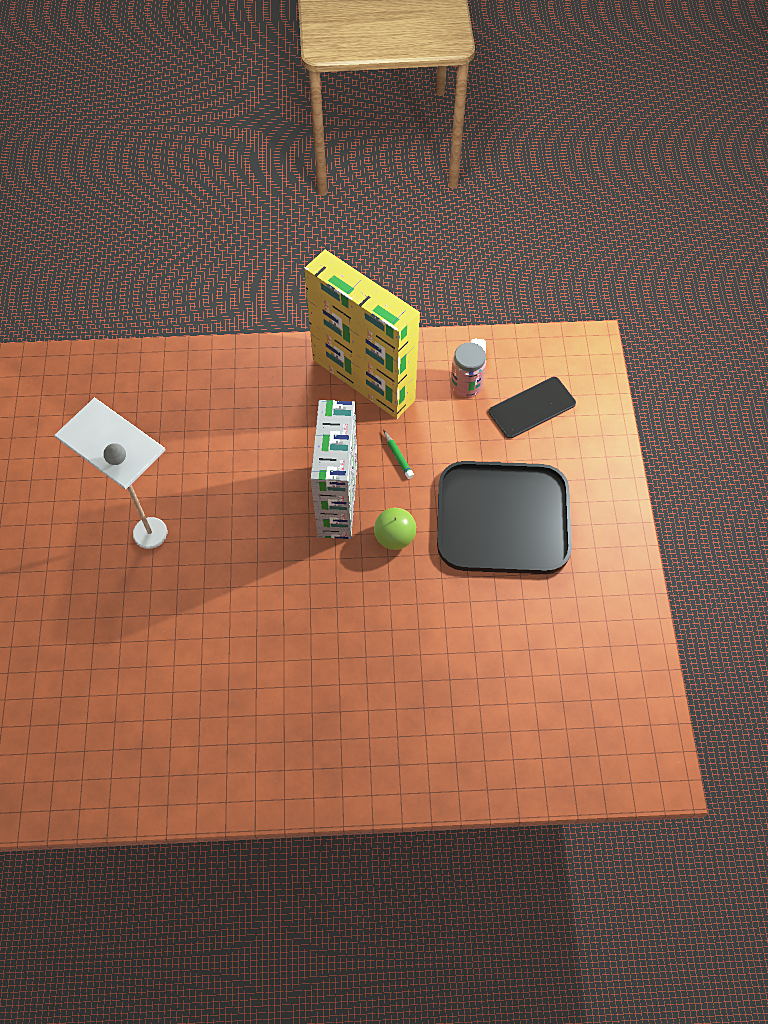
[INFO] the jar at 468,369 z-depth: 1.9 meters
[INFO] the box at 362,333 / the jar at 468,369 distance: 0.2 meters
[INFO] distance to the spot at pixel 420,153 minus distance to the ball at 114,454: 1.6 meters
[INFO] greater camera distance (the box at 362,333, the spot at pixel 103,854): The spot at pixel 103,854
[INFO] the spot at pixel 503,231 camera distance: 3.0 meters
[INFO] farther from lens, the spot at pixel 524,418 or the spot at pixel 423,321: The spot at pixel 423,321
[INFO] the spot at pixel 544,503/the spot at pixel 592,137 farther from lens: The spot at pixel 592,137
